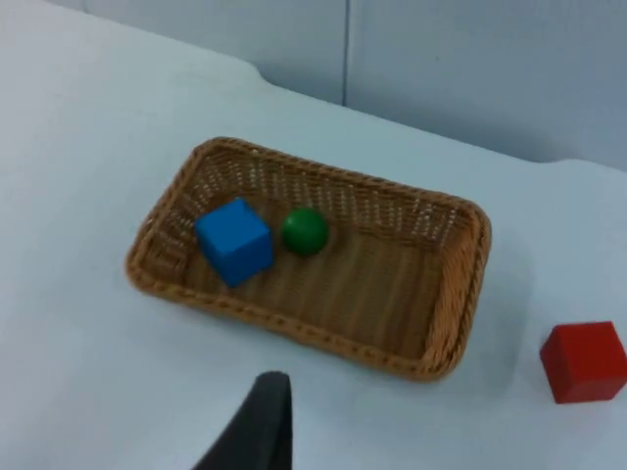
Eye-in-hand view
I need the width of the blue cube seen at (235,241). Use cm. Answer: Approximately 6.4 centimeters.
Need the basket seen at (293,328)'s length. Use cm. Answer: around 29.1 centimeters
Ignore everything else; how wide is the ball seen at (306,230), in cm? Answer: 4.4 centimeters, roughly.
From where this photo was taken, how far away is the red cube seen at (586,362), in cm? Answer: Maybe 46.2 centimeters.
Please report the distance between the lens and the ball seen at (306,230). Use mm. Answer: Estimated at 544 millimeters.
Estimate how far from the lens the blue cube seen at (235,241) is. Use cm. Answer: About 51.0 centimeters.
